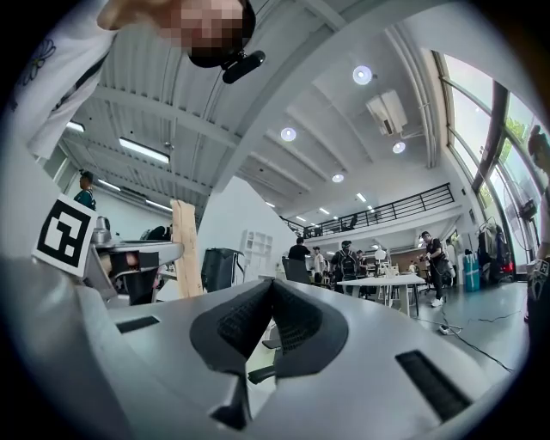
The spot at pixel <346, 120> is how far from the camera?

~381.0 centimetres

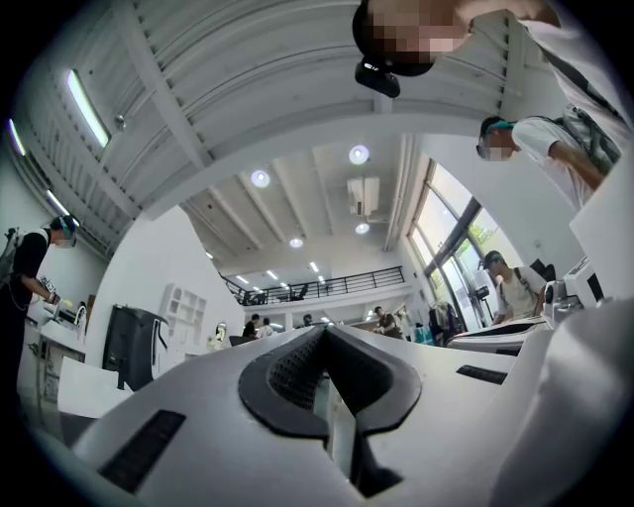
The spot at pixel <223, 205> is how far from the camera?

~525.8 centimetres

